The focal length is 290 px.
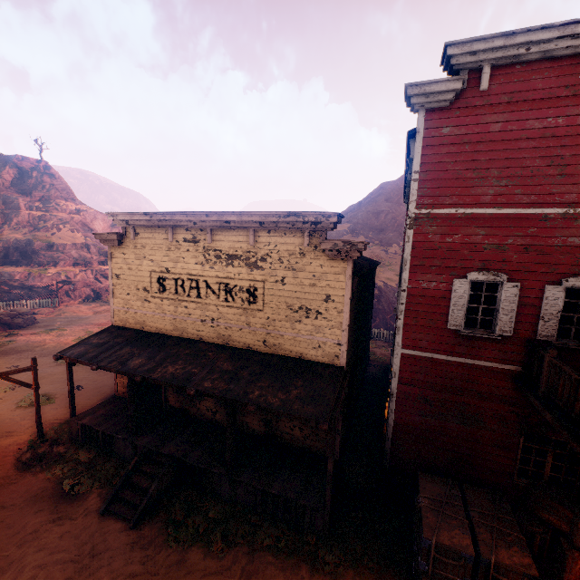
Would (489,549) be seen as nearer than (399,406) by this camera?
Yes

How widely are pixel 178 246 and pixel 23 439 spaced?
9.78m

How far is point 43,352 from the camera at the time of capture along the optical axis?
19.8 meters

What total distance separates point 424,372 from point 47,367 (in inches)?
827

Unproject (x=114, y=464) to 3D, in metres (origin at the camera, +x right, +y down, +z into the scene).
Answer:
(-6.24, 6.20, 10.31)

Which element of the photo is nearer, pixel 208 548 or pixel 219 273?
pixel 208 548

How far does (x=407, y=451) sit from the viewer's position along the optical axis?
8859 mm

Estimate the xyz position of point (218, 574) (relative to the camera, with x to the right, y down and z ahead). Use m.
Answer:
(-1.73, 6.90, 7.05)

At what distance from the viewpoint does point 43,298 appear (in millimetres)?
32188

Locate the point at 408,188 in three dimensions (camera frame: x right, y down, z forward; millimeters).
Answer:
(5247, -4524, 12867)

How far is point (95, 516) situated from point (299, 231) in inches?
405

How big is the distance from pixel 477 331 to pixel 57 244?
1861 inches

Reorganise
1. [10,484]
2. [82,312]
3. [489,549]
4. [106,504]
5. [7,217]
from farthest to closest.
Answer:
[7,217] > [82,312] > [10,484] > [106,504] > [489,549]

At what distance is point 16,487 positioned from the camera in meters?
9.21

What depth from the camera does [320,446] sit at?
9758 mm

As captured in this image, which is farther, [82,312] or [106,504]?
[82,312]

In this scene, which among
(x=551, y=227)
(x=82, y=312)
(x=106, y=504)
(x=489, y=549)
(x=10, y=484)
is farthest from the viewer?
(x=82, y=312)

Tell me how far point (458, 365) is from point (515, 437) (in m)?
2.33

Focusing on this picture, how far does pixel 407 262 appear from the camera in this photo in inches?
322

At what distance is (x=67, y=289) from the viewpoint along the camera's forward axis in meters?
34.2

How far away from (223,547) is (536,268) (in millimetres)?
10685

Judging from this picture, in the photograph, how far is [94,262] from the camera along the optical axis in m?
40.0

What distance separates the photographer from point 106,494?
359 inches
